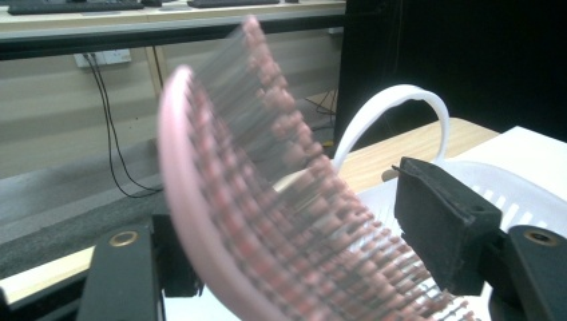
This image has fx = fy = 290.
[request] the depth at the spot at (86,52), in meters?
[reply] 0.698 meters.
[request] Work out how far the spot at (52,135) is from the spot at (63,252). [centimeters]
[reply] 43.0 centimeters.
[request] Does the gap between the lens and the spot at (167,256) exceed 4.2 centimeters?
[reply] Yes.
